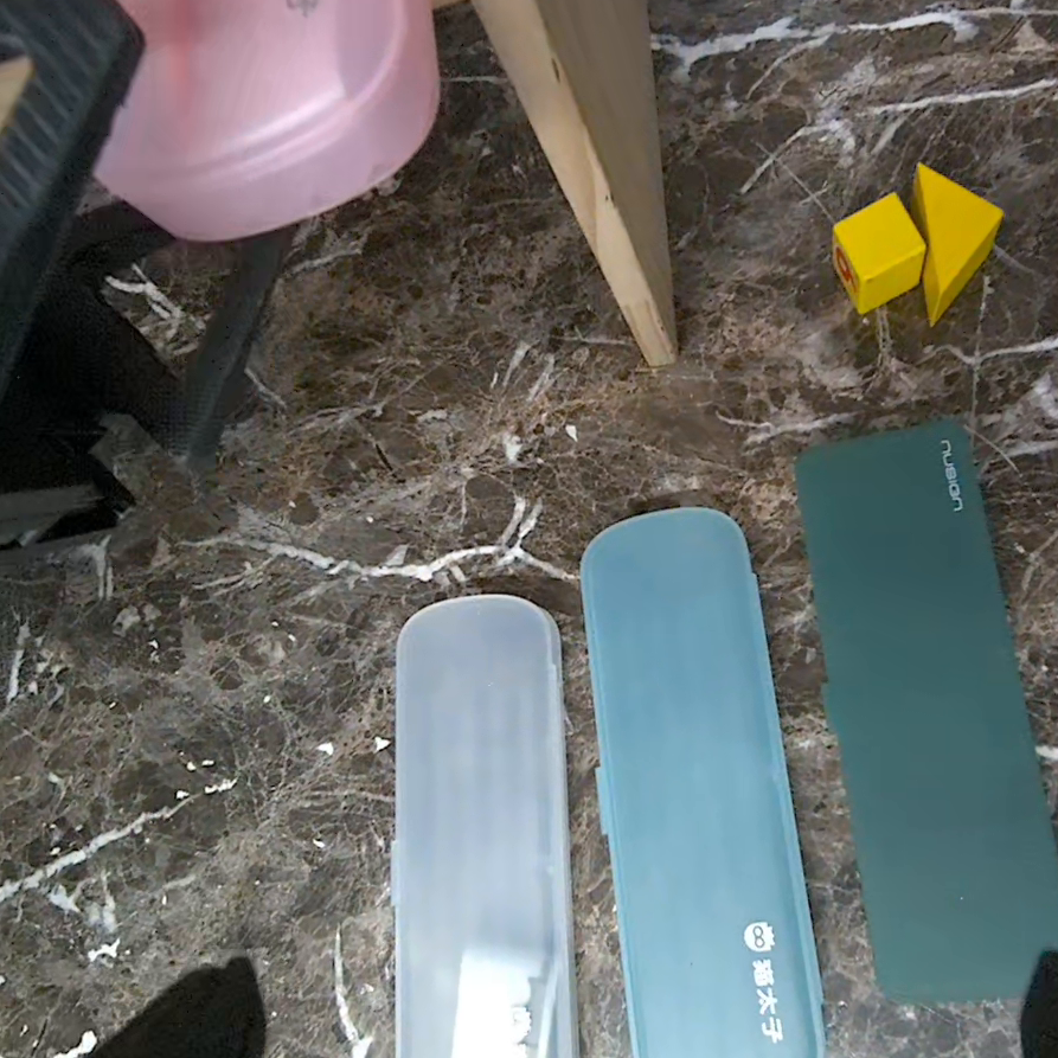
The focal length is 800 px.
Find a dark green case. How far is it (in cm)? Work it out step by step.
Location: (922, 694)
Opposite edges: (838, 736), (1024, 699)
Apparent span = sqrt((1024 - 838)^2 + (736 - 699)^2) = 190 px
True span: about 6.8 cm
Distance from the camera = focal length * true span / apparent span = 800 * 6.8 / 190 = 28.6 cm
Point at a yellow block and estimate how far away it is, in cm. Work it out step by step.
Location: (874, 241)
Opposite edges: (857, 213), (900, 294)
Apparent span = sqrt((900 - 857)^2 + (294 - 213)^2) = 92 px
True span: about 3.7 cm
Distance from the camera = focal length * true span / apparent span = 800 * 3.7 / 92 = 32.2 cm
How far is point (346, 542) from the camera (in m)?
0.399
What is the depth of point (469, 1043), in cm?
32.7
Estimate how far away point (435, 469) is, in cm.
39.6
